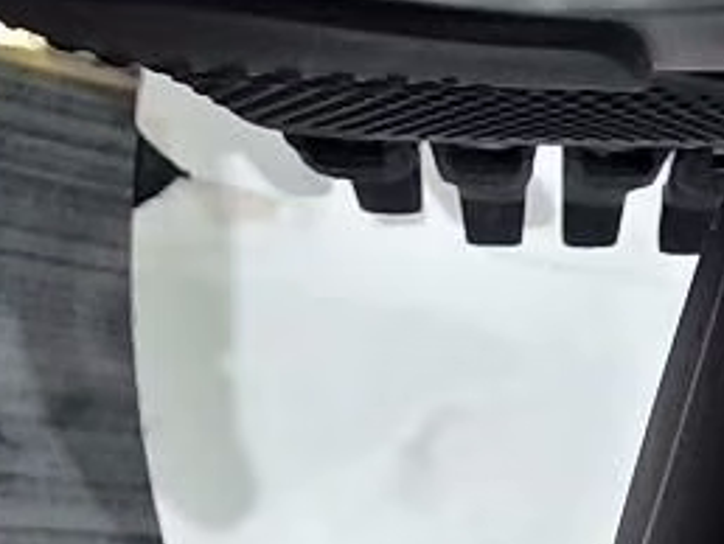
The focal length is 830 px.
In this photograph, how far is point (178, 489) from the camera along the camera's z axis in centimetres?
24.3

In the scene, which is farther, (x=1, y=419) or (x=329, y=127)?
(x=1, y=419)

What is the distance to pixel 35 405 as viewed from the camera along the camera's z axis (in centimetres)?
64.8

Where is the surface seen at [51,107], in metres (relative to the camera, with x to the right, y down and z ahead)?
(-0.191, -0.101, 0.632)

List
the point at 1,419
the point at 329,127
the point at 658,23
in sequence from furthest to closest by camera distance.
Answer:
the point at 1,419 > the point at 329,127 > the point at 658,23

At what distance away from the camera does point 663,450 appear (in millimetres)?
63

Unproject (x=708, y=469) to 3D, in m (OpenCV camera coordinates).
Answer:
(0.023, 0.013, 0.052)

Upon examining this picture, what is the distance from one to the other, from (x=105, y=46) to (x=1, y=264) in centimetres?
61.0

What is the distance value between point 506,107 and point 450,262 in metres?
0.169

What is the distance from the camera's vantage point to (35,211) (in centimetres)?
63.8

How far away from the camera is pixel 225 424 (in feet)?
0.799

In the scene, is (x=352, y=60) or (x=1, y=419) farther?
(x=1, y=419)

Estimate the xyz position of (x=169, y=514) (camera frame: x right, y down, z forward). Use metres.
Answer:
(-0.051, 0.067, 0.243)

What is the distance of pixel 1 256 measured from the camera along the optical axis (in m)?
0.638

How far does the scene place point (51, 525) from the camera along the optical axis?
0.653m

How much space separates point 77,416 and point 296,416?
0.444m

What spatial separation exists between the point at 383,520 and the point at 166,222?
10.4 cm

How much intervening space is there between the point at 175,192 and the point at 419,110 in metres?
0.160

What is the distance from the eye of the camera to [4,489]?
0.650 metres

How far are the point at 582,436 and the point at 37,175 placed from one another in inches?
18.63

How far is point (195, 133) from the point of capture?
0.234m

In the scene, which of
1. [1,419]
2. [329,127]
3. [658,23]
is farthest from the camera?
[1,419]
